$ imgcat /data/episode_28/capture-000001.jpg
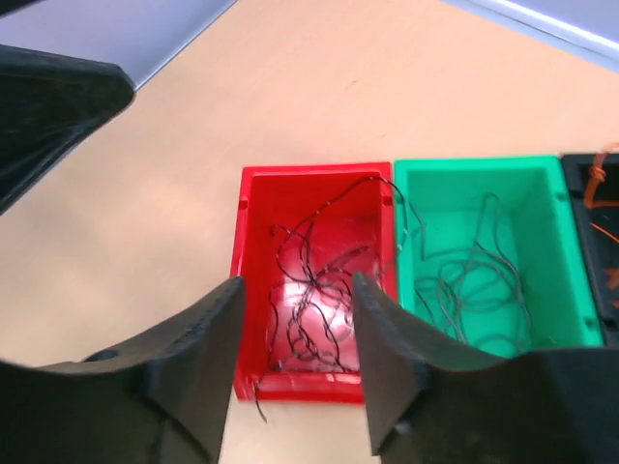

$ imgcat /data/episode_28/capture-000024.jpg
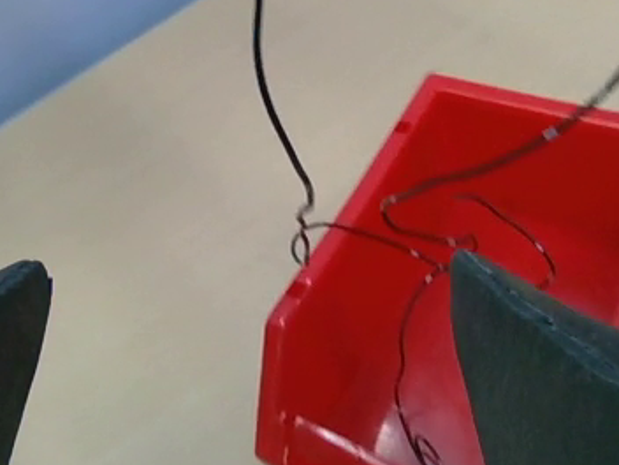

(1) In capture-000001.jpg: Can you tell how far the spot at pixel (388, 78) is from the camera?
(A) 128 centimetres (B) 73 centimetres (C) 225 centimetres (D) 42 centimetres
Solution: (D) 42 centimetres
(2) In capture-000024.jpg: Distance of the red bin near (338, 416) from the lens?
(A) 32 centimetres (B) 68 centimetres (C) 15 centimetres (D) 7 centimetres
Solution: (A) 32 centimetres
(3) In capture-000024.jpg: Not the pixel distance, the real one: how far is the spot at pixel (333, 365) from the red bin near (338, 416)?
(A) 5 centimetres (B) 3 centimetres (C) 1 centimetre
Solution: (B) 3 centimetres
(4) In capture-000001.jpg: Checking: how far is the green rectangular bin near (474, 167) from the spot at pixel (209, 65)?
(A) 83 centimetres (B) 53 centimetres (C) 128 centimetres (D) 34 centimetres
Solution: (D) 34 centimetres
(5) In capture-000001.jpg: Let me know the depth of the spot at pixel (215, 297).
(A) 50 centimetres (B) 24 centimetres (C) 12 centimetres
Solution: (C) 12 centimetres
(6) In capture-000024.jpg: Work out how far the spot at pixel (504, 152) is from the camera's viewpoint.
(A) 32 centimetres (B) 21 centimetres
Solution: (A) 32 centimetres
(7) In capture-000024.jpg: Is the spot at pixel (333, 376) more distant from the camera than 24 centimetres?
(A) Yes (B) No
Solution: (A) Yes
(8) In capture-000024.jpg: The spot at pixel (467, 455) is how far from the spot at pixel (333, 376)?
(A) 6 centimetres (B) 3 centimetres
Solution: (A) 6 centimetres
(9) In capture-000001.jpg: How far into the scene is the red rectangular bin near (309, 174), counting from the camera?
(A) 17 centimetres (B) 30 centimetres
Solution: (B) 30 centimetres
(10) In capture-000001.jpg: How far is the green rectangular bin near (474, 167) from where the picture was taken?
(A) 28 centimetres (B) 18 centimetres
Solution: (A) 28 centimetres
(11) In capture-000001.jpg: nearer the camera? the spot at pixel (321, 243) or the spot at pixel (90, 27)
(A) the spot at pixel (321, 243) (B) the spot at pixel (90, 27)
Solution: (A) the spot at pixel (321, 243)
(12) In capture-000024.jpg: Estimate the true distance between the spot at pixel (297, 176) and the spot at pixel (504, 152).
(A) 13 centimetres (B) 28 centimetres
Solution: (A) 13 centimetres
